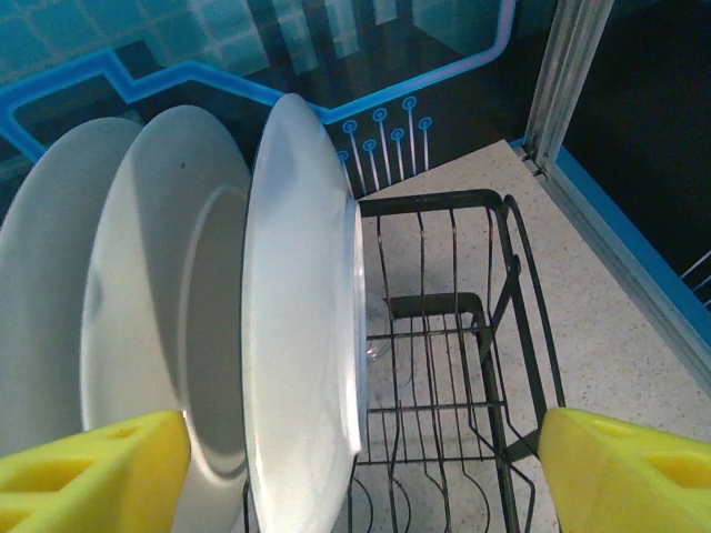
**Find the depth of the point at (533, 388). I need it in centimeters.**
22.4

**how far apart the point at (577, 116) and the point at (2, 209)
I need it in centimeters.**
65.5

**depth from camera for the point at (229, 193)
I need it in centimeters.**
19.3

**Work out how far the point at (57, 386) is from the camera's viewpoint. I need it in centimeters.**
13.4

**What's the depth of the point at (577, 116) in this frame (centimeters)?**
55.1

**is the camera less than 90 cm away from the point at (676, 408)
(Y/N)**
Y.

